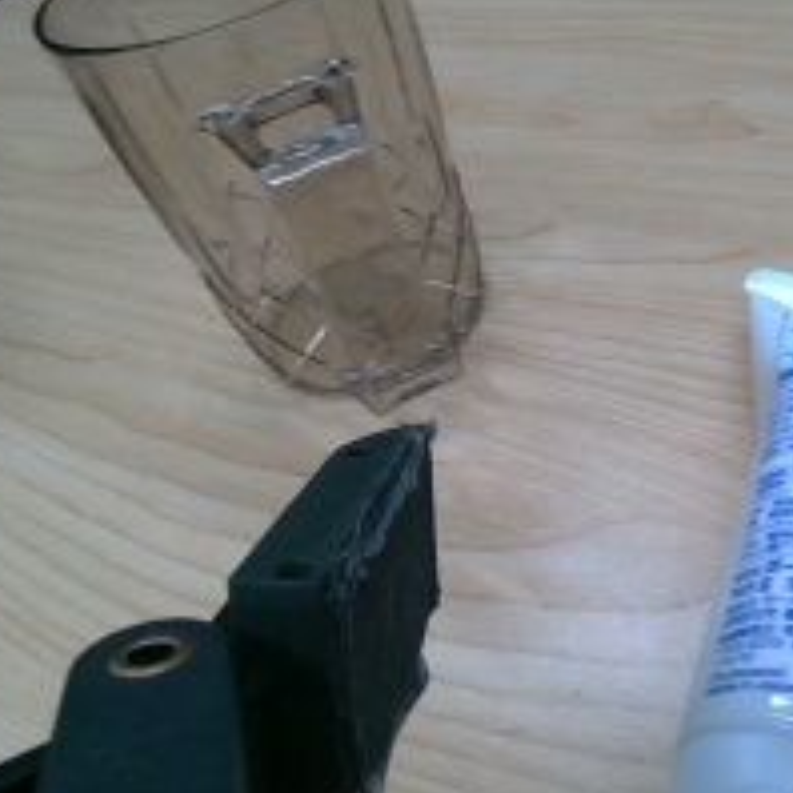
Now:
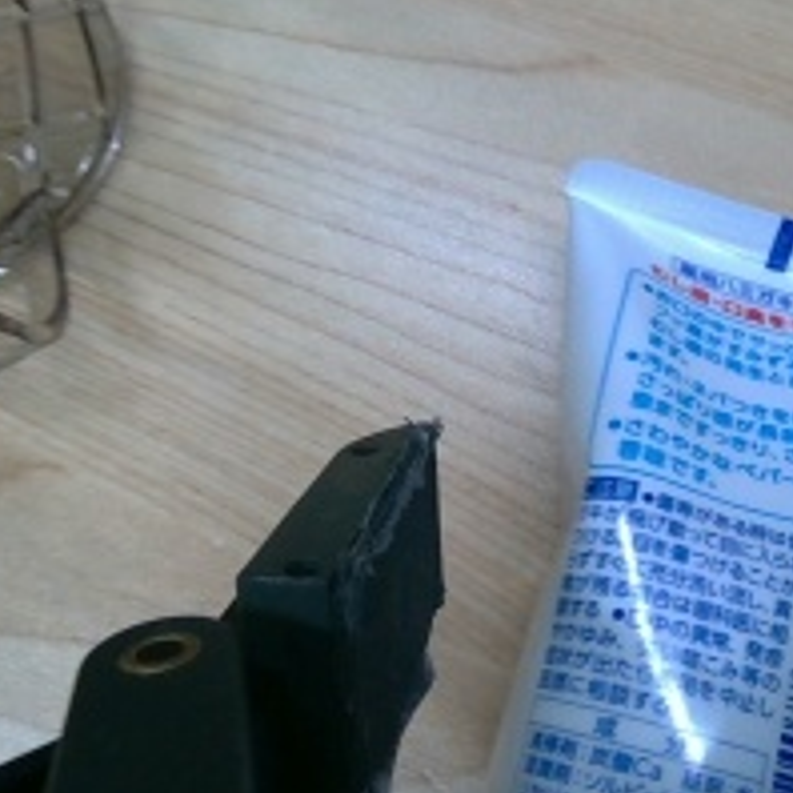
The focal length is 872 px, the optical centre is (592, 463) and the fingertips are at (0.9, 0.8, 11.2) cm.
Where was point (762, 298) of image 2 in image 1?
out of view
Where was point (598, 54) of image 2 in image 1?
[754, 248]
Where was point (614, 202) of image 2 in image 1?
[774, 290]
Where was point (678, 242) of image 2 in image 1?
out of view
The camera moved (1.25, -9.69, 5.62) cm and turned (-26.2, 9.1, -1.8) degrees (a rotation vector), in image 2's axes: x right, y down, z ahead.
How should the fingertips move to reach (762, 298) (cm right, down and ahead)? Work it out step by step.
In image 1: out of view, so can't triangulate
Depth by eye ≈ 12.4 cm
Right of the camera = (x - centre x) × depth / focal length = (762 - 592) × 12.4 / 872 = 2.4 cm
Down from the camera = (y - centre y) × depth / focal length = (298 - 463) × 12.4 / 872 = -2.3 cm
From the fingertips = (right, down, depth) - fingertips = (2.4, -2.3, 12.4) - (0.9, 0.8, 11.2) = (1.5, -3.1, 1.2) cm
Between the fingers? no
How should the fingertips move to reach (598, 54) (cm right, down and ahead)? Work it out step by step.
In image 1: (754, 248)
Lens distortion: small
Without the rotation = (754, 248) rotated by (26.2, -9.1, 1.8) degrees = (650, -255)
Parallax in y = -255 - 54 = -309 px
Pixels from centre = -255 - 463 = -718 px
Depth = (focal length × move down - pixels from centre × move ahead) / parallax = (872 × (-9.69) - (-718) × 5.62) / (-309) = (-8449.68 - (-4035.16)) / (-309) = -4414.52 / (-309) = 14.3 cm
Right of the camera = (x - centre x) × depth / focal length = (598 - 592) × 14.3 / 872 = 0.1 cm
Down from the camera = (y - centre y) × depth / focal length = (54 - 463) × 14.3 / 872 = -6.7 cm
From the fingertips = (right, down, depth) - fingertips = (0.1, -6.7, 14.3) - (0.9, 0.8, 11.2) = (-0.8, -7.5, 3.1) cm
Between the fingers? no
